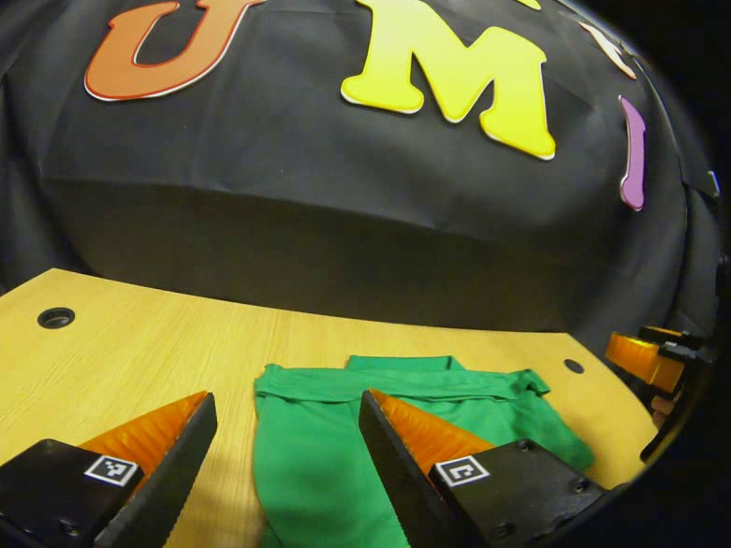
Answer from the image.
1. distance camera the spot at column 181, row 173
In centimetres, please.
31.3
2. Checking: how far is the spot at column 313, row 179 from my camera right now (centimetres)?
35.1
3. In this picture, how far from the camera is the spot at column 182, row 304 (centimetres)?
34.5
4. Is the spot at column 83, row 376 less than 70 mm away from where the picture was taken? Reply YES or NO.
NO
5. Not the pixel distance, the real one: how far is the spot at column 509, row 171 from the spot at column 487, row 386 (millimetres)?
336
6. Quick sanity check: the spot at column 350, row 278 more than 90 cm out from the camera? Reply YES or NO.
NO
